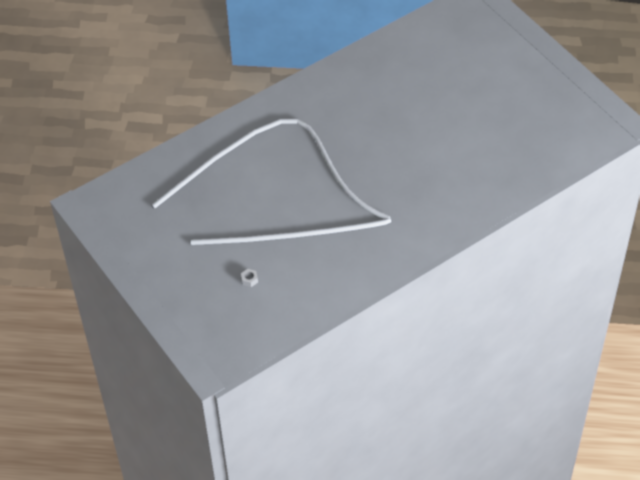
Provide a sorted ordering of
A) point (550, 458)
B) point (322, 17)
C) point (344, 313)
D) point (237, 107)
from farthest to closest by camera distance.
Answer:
1. point (322, 17)
2. point (550, 458)
3. point (237, 107)
4. point (344, 313)

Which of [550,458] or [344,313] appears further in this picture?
[550,458]

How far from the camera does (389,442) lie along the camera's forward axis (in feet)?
3.615

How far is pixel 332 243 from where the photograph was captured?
97.1 cm

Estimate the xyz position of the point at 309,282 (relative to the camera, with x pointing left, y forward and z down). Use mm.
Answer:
(7, 953, 27)

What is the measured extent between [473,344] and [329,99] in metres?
0.202

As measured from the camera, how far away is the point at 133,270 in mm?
961

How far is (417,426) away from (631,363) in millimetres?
594

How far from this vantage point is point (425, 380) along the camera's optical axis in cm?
106.6

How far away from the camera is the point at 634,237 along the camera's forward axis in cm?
261.2

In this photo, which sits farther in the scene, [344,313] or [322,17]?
[322,17]

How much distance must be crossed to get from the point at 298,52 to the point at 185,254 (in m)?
1.893

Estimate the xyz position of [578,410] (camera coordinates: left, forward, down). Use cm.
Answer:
(-22.2, 129.8, 14.7)

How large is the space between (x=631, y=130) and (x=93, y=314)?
0.393 metres

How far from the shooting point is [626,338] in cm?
166.2

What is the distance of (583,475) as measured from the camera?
1563mm

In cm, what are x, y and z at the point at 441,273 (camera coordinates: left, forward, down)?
(-7.8, 96.9, 2.2)

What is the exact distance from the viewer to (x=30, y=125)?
110.00 inches

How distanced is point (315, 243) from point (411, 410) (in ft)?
0.592

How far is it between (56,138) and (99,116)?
0.299 feet

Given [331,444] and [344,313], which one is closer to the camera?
[344,313]

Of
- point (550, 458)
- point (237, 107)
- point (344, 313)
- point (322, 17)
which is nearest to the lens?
point (344, 313)

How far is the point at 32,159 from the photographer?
108.06 inches
